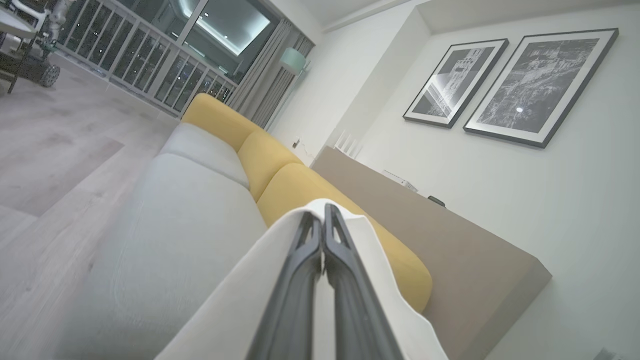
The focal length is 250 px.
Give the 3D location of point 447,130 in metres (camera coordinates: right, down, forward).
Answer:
(0.778, -0.372, 1.483)

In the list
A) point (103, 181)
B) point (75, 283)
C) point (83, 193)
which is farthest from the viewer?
point (103, 181)

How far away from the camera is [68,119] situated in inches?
67.62

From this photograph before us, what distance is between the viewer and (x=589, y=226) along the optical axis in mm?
819

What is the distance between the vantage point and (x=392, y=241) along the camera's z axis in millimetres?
852

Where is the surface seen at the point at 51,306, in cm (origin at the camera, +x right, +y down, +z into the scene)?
(-77.3, 33.5, 65.4)

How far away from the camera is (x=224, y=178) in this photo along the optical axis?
4.768 ft

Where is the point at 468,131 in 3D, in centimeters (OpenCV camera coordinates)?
(83.5, -33.4, 135.9)

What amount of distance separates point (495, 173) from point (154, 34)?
4.059 m

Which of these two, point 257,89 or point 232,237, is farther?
point 257,89

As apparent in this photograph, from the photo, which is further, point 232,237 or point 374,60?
point 374,60

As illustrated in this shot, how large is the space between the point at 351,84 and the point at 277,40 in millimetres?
2064

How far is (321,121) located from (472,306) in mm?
1852

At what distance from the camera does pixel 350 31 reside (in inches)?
109.01

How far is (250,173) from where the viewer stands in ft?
6.629

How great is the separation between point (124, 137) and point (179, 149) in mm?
1018

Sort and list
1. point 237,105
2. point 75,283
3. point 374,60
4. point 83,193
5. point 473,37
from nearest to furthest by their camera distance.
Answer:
1. point 75,283
2. point 83,193
3. point 473,37
4. point 374,60
5. point 237,105

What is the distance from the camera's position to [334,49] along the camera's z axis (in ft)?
9.535

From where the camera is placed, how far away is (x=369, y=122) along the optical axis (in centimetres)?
209.3

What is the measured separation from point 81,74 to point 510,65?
14.034 ft

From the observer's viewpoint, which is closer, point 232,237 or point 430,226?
point 232,237

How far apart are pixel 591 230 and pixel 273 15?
13.774ft

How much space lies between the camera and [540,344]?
79.3 centimetres
